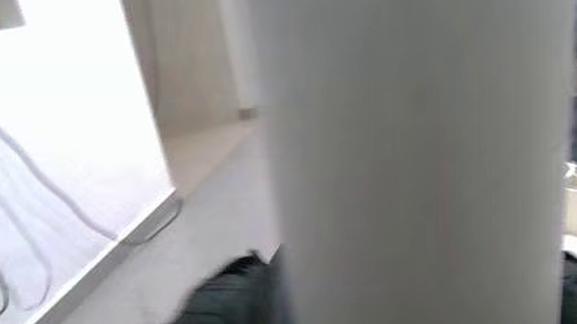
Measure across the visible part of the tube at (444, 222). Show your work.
Actual size ≈ 3.6 cm
Opposite edges: (280, 222), (562, 222)
Size in the image = 562 - 280 = 282 px
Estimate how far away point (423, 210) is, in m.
0.059
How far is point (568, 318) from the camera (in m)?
0.073
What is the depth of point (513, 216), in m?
0.061
